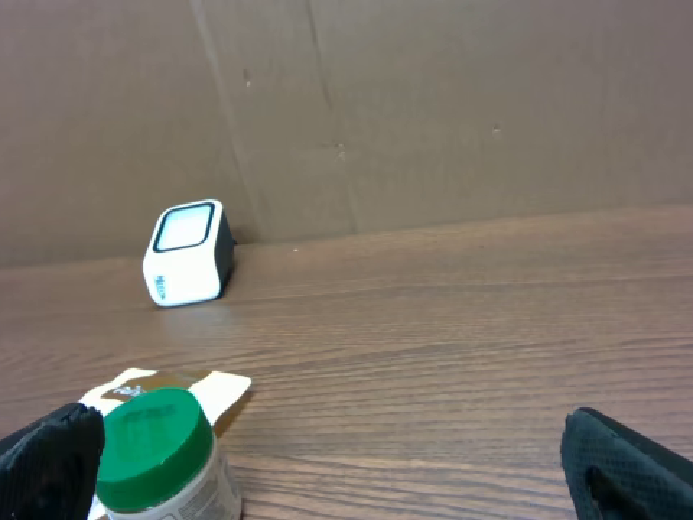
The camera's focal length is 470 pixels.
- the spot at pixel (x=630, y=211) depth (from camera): 56 cm
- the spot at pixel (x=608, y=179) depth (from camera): 57 cm
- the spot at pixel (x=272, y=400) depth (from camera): 39 cm
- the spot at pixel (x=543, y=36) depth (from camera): 51 cm
